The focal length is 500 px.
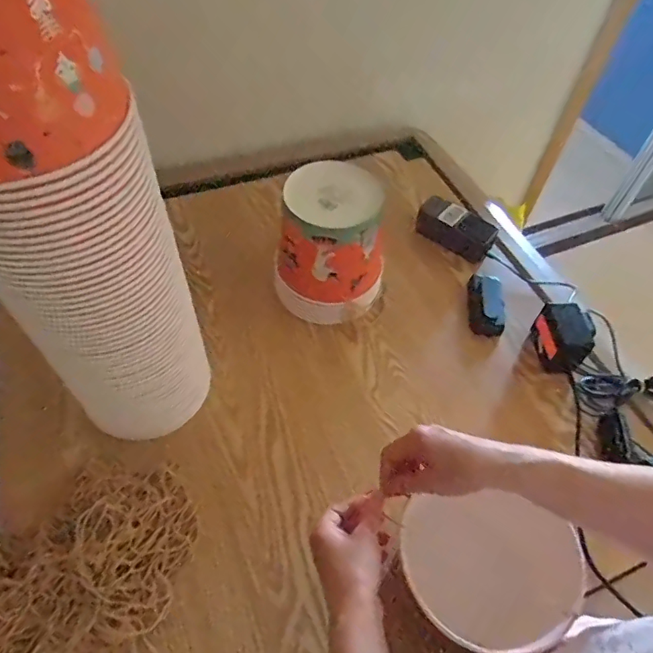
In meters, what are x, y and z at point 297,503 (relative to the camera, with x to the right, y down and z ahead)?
(-0.035, 0.217, 0.612)

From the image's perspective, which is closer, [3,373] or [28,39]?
[28,39]

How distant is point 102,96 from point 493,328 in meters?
0.604

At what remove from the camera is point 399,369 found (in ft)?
2.357

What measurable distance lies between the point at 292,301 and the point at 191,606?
423mm

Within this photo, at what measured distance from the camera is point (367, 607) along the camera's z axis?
38.5 cm

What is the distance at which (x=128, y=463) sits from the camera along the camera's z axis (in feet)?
1.980

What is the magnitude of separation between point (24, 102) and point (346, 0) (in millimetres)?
880

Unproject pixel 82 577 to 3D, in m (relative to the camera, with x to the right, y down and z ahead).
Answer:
(-0.240, 0.247, 0.492)

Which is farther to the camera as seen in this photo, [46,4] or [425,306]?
[425,306]

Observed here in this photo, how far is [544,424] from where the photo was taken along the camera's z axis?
0.675 meters

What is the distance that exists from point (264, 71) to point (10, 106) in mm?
1013

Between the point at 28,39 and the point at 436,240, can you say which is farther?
the point at 436,240

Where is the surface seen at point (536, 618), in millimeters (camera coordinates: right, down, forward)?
(230, 320, 547)

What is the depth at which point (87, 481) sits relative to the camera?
0.586 metres

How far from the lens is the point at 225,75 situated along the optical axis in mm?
1200

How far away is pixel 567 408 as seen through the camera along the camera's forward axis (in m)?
0.683

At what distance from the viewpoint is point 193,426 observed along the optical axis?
2.119ft

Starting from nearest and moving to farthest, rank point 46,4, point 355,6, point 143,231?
point 46,4
point 143,231
point 355,6

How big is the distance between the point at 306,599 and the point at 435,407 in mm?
289

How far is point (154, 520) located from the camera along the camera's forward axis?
55.7 cm

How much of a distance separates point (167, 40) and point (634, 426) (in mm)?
1151

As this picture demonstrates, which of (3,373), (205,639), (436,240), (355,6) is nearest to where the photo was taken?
(205,639)
